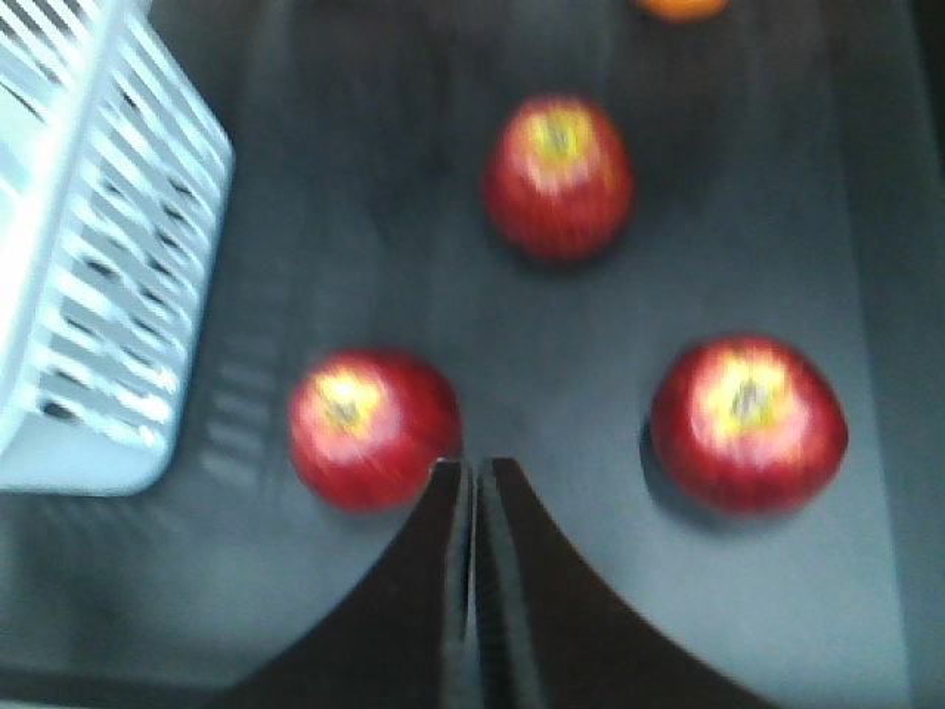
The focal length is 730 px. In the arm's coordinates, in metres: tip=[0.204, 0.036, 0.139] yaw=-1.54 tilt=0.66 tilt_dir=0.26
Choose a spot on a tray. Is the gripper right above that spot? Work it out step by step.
Tray: at (775, 124)
Spot straight below the gripper: (545, 529)
Gap right in the picture ≈ 0.123 m
Gap up in the picture ≈ 0.210 m
Picture right, in the arm's axes = (cos(yaw), sin(yaw)) = (cos(-1.54), sin(-1.54)) = (0.031, -1.000)
Picture up, in the arm's axes = (-sin(yaw), cos(yaw)) = (1.000, 0.031)
Move = gap right × picture right + gap up × picture up = 0.123 × (0.031, -1.000) + 0.210 × (1.000, 0.031) = (0.214, -0.116) m
New position = tip + move = (0.204, 0.036) + (0.214, -0.116) = (0.418, -0.080) m
Length of the move = √(0.214² + (-0.116)²) = 0.243 m
Lined up (within 0.02 m)? 0.243 ≥ 0.02, so no
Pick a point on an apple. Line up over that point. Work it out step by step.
Apple: at (746, 420)
Spot straight below the gripper: (545, 529)
Gap right in the picture ≈ 0.078 m
Gap up in the picture ≈ 0.040 m
Picture right, in the arm's axes = (cos(yaw), sin(yaw)) = (cos(-1.54), sin(-1.54)) = (0.031, -1.000)
Picture up, in the arm's axes = (-sin(yaw), cos(yaw)) = (1.000, 0.031)
Move = gap right × picture right + gap up × picture up = 0.078 × (0.031, -1.000) + 0.040 × (1.000, 0.031) = (0.042, -0.077) m
New position = tip + move = (0.204, 0.036) + (0.042, -0.077) = (0.246, -0.041) m
Length of the move = √(0.042² + (-0.077)²) = 0.088 m
Lined up before moving (within 0.02 m)? 0.088 ≥ 0.02, so no
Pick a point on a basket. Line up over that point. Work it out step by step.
Basket: at (115, 158)
Spot straight below the gripper: (545, 529)
Gap right in the picture ≈ -0.175 m
Gap up in the picture ≈ 0.148 m
Picture right, in the arm's axes = (cos(yaw), sin(yaw)) = (cos(-1.54), sin(-1.54)) = (0.031, -1.000)
Picture up, in the arm's axes = (-sin(yaw), cos(yaw)) = (1.000, 0.031)
Move = gap right × picture right + gap up × picture up = -0.175 × (0.031, -1.000) + 0.148 × (1.000, 0.031) = (0.143, 0.180) m
New position = tip + move = (0.204, 0.036) + (0.143, 0.180) = (0.347, 0.216) m
Length of the move = √(0.143² + 0.180²) = 0.230 m
Lined up before moving (within 0.02 m)? 0.230 ≥ 0.02, so no
